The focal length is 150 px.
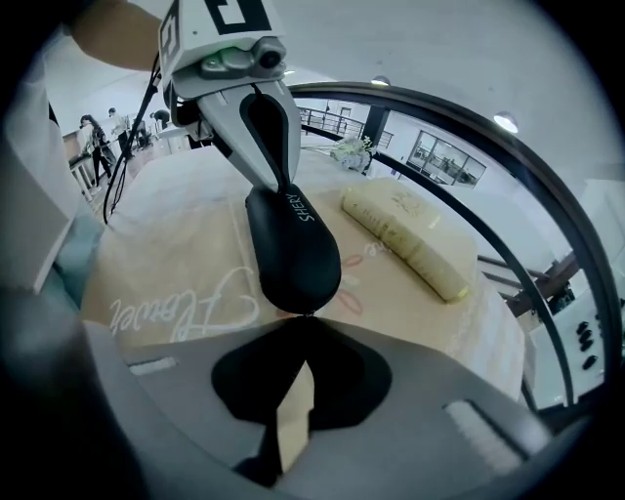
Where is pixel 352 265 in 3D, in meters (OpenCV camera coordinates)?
(0.045, 0.022, 0.163)

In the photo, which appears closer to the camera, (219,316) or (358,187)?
(219,316)

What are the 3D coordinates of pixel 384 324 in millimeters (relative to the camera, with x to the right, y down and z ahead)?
(68, 74, 121)

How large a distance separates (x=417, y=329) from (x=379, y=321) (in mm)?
47

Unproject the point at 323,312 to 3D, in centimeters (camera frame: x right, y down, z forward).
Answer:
(1.0, 5.8, 12.2)

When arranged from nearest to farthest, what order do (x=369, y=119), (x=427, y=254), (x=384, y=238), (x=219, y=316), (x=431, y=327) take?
1. (x=219, y=316)
2. (x=431, y=327)
3. (x=427, y=254)
4. (x=384, y=238)
5. (x=369, y=119)

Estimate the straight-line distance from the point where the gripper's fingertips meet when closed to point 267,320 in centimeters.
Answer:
3.0

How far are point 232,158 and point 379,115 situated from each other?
0.521 meters

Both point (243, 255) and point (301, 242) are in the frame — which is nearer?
point (301, 242)

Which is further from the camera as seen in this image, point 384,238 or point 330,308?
point 384,238

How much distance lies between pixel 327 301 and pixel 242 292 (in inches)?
2.92

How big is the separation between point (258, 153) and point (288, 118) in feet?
0.166

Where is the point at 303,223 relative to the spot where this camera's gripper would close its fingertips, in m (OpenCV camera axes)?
(-0.001, -0.073, 0.021)

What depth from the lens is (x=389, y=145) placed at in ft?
14.325

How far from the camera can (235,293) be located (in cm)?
11.8

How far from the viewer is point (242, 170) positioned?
4.53 inches

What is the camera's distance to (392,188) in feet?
0.763

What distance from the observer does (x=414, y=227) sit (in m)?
0.166

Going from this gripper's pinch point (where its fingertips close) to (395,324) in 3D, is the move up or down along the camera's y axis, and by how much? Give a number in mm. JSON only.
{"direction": "down", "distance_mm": 23}

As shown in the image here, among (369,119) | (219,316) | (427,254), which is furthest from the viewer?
(369,119)

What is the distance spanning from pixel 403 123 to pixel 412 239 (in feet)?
19.934

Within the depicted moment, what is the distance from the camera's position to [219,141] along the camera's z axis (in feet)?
0.301

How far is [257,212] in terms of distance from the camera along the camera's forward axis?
0.141 meters

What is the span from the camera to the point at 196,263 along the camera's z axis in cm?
12.8

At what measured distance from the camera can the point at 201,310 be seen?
0.332 feet

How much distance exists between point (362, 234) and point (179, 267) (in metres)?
0.226

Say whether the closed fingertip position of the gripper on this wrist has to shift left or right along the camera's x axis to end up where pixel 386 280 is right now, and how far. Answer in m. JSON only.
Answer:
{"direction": "right", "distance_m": 0.091}
